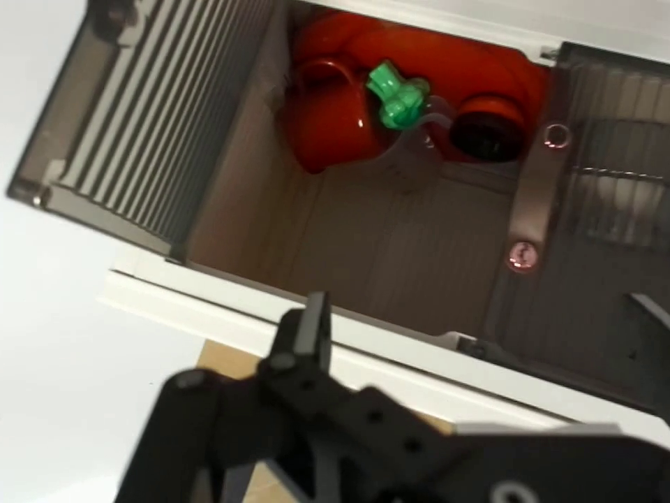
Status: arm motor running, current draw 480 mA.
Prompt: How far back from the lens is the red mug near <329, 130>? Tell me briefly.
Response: About 47.5 cm.

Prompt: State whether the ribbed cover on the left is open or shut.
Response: Open

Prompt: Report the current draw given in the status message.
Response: 480 mA

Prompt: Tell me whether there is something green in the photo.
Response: Yes, there is.

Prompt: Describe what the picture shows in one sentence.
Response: A black gripper is in front of an open dish cabinet or box with a ribbed, see-through lid, holding a red mug, other red items and a shiny green object.

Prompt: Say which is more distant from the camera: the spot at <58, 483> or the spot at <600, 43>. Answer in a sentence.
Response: The spot at <58, 483> is further.

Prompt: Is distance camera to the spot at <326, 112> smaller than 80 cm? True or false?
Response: true

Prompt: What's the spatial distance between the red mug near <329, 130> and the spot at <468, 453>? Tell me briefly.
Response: roughly 42.1 cm

